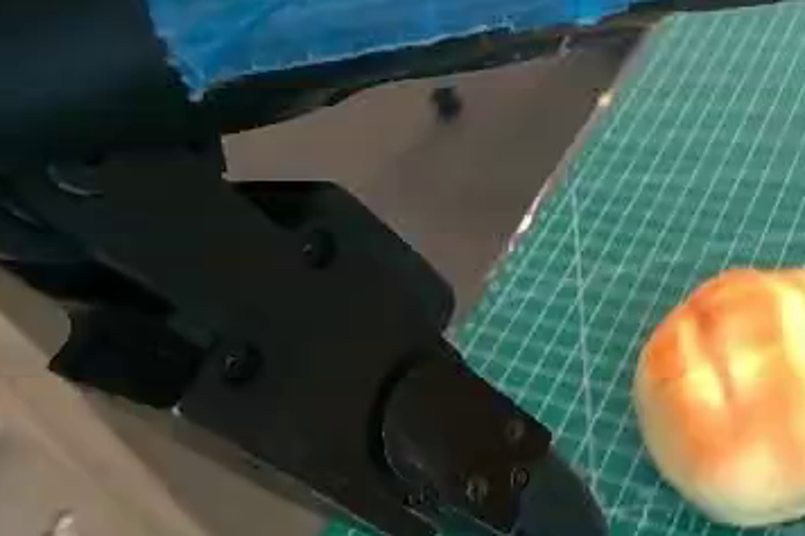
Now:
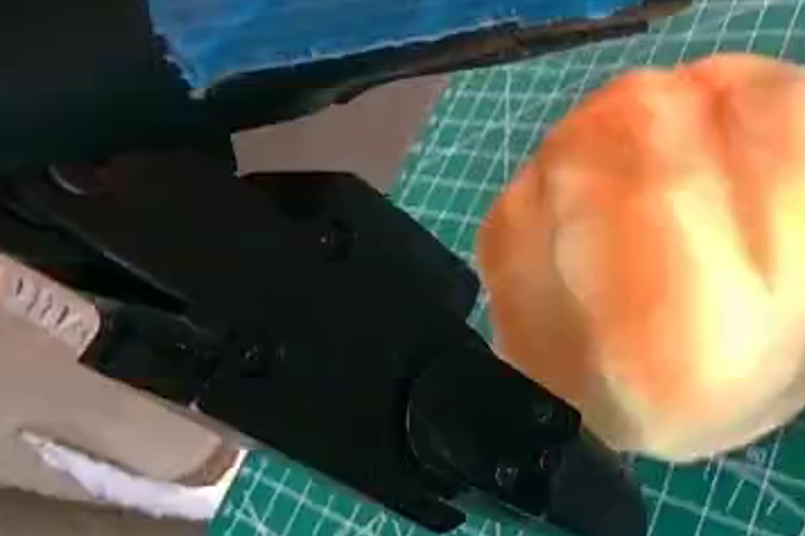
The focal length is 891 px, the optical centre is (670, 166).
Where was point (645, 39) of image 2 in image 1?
[696, 244]
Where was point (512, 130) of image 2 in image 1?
[585, 289]
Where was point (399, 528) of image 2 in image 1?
out of view
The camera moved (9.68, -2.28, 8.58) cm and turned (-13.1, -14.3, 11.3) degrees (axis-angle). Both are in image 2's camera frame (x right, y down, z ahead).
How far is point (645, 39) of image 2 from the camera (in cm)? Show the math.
Match in image 1: (696, 244)
Lens distortion: small
With the camera's turn undone = (696, 244) rotated by (13.1, 14.3, -11.3) degrees = (921, 9)
Disparity in x = 921 - 645 = 276 px
Pixels from centre = 921 - 670 = 251 px
Depth = (focal length * move right - pixels from centre * move ahead) / disparity = (891 * 9.68 - 251 * 8.58) / 276 = (8624.88 - 2153.58) / 276 = 6471.3 / 276 = 23.4 cm
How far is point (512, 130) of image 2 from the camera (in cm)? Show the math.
Match in image 1: (585, 289)
Lens distortion: small
With the camera's turn undone = (585, 289) rotated by (13.1, 14.3, -11.3) degrees = (814, 77)
Disparity in x = 814 - 512 = 302 px
Pixels from centre = 814 - 670 = 144 px
Depth = (focal length * move right - pixels from centre * move ahead) / disparity = (891 * 9.68 - 144 * 8.58) / 302 = (8624.88 - 1235.52) / 302 = 7389.36 / 302 = 24.5 cm
